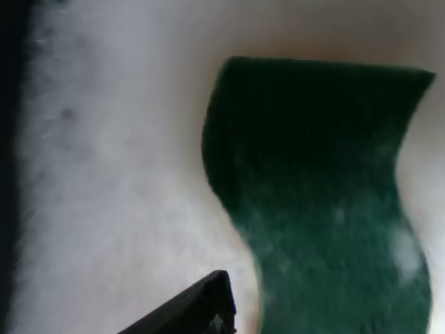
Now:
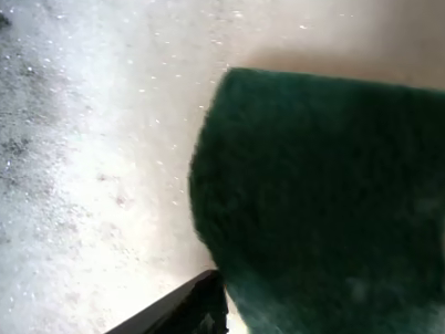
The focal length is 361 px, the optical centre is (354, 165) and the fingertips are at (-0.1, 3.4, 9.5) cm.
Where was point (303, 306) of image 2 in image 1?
[300, 232]
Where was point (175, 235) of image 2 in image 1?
[196, 184]
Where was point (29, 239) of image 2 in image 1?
[79, 195]
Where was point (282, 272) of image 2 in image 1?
[282, 209]
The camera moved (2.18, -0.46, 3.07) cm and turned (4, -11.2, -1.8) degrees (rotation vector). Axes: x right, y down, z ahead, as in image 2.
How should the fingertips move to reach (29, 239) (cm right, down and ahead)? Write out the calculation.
In image 1: (79, 195)
Lens distortion: small
Corrected for the turn = (79, 195) rotated by (-4, 11.2, 1.8) degrees = (175, 209)
Parallax in x = 175 - 29 = 146 px
Pixels from centre = 175 - 354 = -179 px
Depth = (focal length · move right - pixels from centre · move ahead) / parallax = (361 · 2.18 - (-179) · 3.07) / 146 = (786.98 - (-549.53)) / 146 = 1336.51 / 146 = 9.2 cm
Right of the camera = (x - centre x) · depth / focal length = (29 - 354) · 9.2 / 361 = -8.3 cm
Down from the camera = (y - centre y) · depth / focal length = (239 - 165) · 9.2 / 361 = 1.9 cm
Offset = (right, down, depth) - fingertips = (-8.3, 1.9, 9.2) - (-0.1, 3.4, 9.5) = (-8.2, -1.5, -0.3) cm
Between the fingers? no
